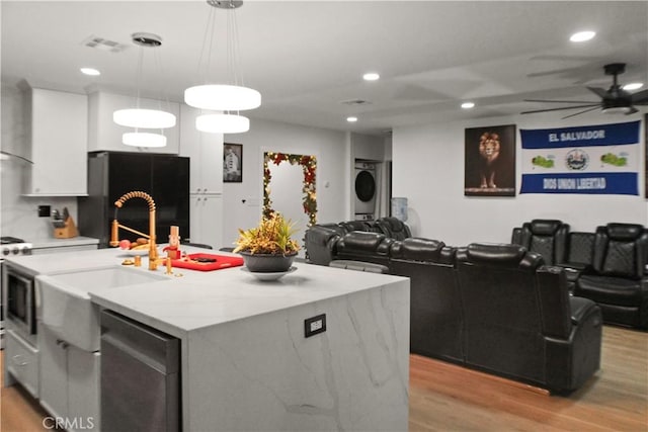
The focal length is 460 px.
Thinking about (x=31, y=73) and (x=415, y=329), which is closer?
(x=415, y=329)

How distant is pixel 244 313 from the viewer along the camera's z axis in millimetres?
1675

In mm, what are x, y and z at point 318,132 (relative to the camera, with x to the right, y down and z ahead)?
(-106, -1599, 8781)

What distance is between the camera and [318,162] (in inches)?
347

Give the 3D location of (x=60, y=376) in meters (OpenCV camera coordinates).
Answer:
(-1.42, 0.87, 2.49)

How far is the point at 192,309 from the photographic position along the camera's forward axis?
1.73 meters

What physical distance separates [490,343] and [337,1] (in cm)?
264

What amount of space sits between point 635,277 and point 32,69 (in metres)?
6.90

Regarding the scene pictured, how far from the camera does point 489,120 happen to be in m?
7.39

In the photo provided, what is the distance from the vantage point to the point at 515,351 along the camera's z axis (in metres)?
3.32

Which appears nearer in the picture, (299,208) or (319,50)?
(319,50)

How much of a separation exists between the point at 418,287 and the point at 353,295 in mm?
1841

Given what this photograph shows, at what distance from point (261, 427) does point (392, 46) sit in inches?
124

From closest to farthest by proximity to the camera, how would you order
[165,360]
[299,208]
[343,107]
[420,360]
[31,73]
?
1. [165,360]
2. [420,360]
3. [31,73]
4. [343,107]
5. [299,208]

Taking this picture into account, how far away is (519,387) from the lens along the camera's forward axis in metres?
3.33

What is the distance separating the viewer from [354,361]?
6.69 ft

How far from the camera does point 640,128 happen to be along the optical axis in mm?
5977

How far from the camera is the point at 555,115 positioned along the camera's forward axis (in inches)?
263

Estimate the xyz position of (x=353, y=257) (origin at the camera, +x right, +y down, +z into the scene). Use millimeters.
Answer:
(277, 385, 4277)

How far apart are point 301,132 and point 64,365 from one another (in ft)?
21.4

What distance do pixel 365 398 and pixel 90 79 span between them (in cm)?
446

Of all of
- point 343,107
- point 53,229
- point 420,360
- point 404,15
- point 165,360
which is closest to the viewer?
point 165,360

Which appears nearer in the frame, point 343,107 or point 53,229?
point 53,229
